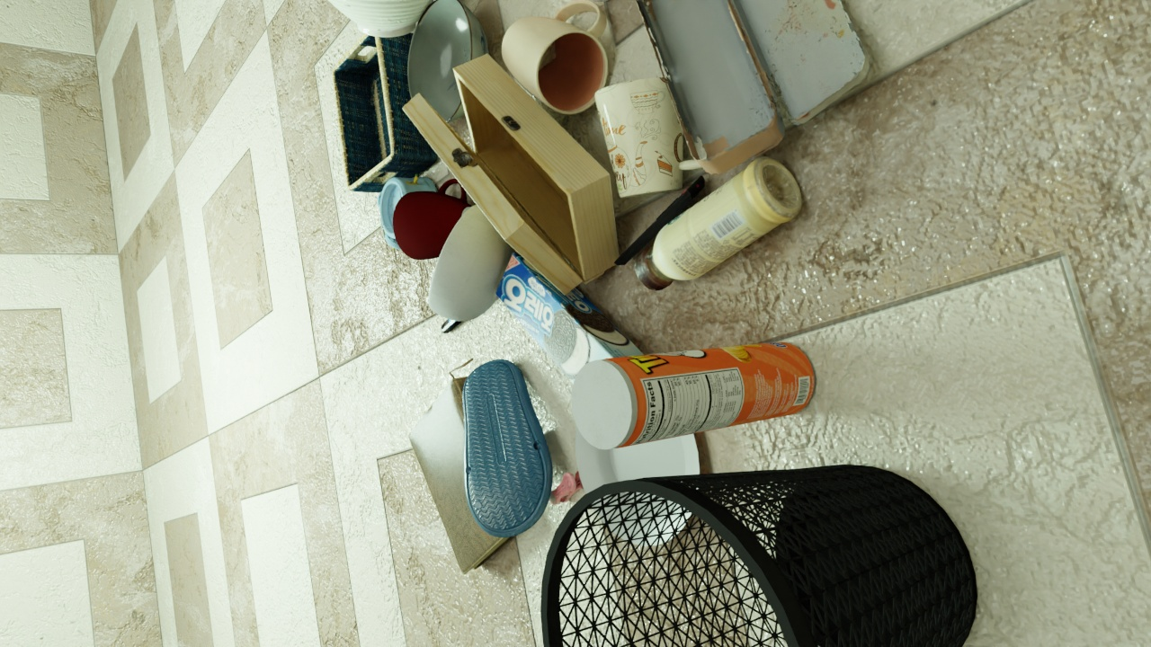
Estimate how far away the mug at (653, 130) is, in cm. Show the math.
Edge pixels: (634, 80), (662, 193)
Real span ≈ 10.6 cm
Apparent span = √((662 − 634)² + (193 − 80)²) = 116 px
Focal length ≈ 830 px
Depth = focal length × real span / apparent span = 830 × 10.6 / 116 = 75.8 cm
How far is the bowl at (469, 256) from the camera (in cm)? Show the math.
Edge pixels: (479, 207), (442, 317)
Real span ≈ 13.2 cm
Apparent span = √((479 − 442)² + (317 − 207)²) = 116 px
Depth = focal length × real span / apparent span = 830 × 13.2 / 116 = 94.4 cm
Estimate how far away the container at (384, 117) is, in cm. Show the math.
Edge pixels: (369, 36), (399, 177)
Real span ≈ 19.8 cm
Apparent span = √((399 − 369)² + (177 − 36)²) = 144 px
Depth = focal length × real span / apparent span = 830 × 19.8 / 144 = 114.1 cm
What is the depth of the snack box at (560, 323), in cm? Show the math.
Edge pixels: (514, 253), (619, 357)
Real span ≈ 15.1 cm
Apparent span = √((619 − 514)² + (357 − 253)²) = 148 px
Depth = focal length × real span / apparent span = 830 × 15.1 / 148 = 84.7 cm
